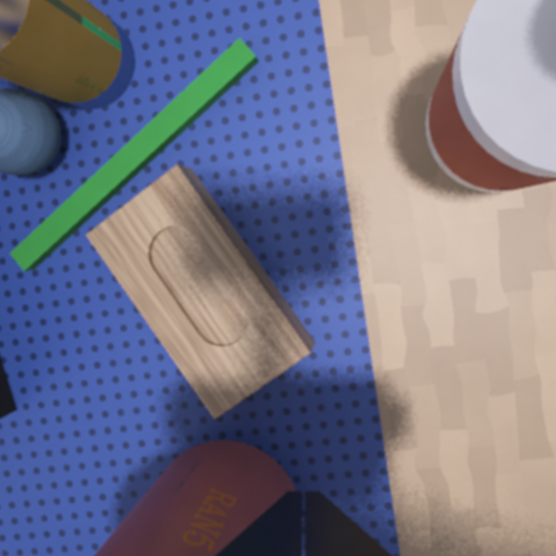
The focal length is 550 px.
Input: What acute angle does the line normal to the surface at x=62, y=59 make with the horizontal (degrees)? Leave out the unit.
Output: 0
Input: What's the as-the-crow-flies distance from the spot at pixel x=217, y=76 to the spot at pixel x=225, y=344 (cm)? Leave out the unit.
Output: 12.5
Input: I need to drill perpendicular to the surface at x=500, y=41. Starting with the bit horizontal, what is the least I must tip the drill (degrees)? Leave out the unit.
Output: 33
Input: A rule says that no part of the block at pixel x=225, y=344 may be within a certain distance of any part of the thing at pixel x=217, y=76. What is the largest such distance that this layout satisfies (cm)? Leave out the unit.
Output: 1.2
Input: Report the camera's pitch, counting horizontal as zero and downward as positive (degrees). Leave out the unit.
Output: 78
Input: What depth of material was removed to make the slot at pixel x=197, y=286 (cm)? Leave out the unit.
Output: 0.4
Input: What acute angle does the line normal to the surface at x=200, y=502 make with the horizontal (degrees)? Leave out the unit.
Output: 0
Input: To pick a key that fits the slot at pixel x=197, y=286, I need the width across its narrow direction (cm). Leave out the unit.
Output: 2.6
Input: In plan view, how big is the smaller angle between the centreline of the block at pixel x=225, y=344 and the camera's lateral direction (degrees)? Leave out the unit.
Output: 54
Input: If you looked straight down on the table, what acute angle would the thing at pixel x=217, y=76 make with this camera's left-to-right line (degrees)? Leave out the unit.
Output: 41
